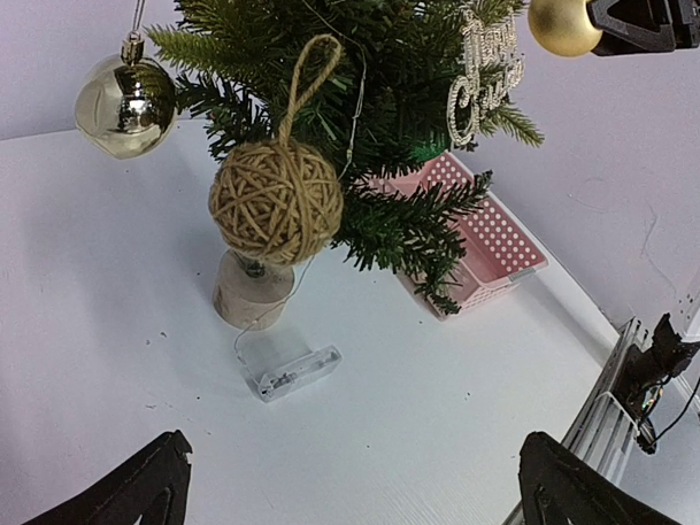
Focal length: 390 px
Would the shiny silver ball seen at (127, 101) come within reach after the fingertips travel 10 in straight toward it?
yep

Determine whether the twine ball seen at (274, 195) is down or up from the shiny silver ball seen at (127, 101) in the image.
down

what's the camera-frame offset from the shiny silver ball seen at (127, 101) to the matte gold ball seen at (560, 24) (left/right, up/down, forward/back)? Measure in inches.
right by 10 in, up by 3 in and forward by 2 in

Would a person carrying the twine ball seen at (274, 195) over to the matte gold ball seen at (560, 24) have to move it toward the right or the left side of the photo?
right

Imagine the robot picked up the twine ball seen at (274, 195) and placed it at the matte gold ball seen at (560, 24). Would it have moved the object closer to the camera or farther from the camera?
farther

